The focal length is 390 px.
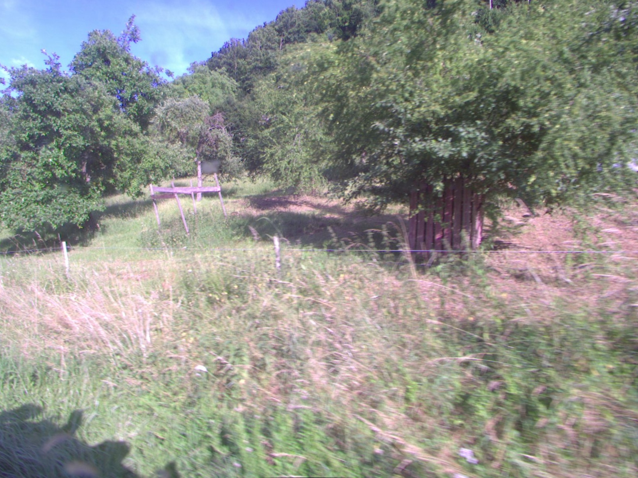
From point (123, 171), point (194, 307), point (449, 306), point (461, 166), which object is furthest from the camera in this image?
point (123, 171)

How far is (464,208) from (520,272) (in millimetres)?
2164

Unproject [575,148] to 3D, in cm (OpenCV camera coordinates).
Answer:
(303, -103, 475)

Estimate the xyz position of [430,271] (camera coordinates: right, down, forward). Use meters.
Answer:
(2.35, 0.67, 8.39)

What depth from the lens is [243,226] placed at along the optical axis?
12362mm

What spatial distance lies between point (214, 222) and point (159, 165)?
504 cm

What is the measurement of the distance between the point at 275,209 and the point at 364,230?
6.10 metres

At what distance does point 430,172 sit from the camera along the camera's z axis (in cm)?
753

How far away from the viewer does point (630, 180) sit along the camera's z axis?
17.0ft

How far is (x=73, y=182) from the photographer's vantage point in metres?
14.9

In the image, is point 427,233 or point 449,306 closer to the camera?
point 449,306

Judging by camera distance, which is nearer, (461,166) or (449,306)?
(449,306)

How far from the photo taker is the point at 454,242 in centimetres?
848

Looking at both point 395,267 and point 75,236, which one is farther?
point 75,236

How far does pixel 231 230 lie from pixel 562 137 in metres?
9.27

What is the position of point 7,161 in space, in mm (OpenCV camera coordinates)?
(-10748, -2560, 13177)

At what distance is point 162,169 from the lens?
18420mm

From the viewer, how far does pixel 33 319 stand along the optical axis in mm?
5417

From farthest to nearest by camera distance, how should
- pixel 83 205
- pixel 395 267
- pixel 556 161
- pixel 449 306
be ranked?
pixel 83 205, pixel 395 267, pixel 449 306, pixel 556 161

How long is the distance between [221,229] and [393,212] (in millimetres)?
6262

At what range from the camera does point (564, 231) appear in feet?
36.4

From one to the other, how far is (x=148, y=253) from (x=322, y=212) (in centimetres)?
672

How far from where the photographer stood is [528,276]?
24.8 feet
